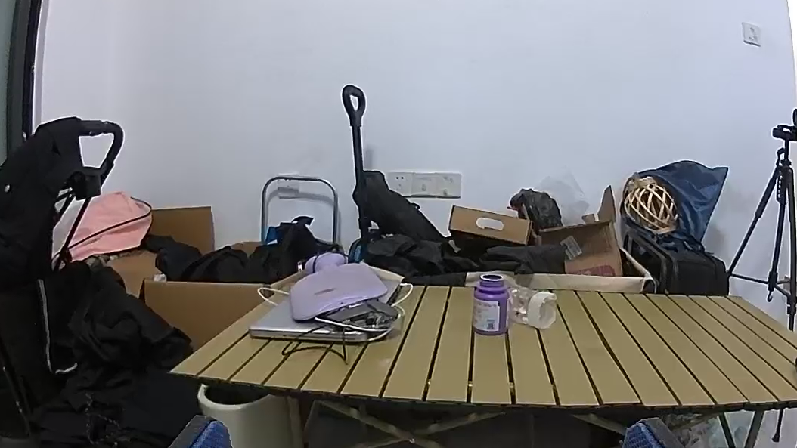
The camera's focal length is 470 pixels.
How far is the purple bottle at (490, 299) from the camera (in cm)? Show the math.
Physical size ≈ 10.5 cm
Endpoints: (490, 273), (490, 334)
Size in pixels = 334 - 273 = 61 px
Depth = focal length · physical size / size in pixels = 470 · 10.5 / 61 = 80.9 cm
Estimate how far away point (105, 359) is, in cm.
86.8
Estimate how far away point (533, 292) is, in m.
0.84
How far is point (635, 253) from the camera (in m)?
1.33
